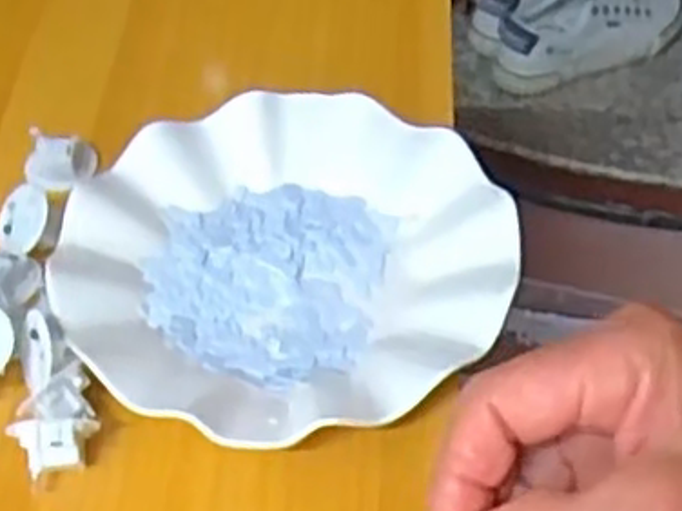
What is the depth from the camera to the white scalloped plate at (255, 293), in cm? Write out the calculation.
Edge pixels: (46, 270), (520, 270)
Actual span parallel to the image plane ~ 19.4 cm
Apparent span = 520 - 46 = 474 px
Focal length ~ 1120 px
Distance from the camera = focal length * actual span / apparent span = 1120 * 19.4 / 474 = 45.8 cm
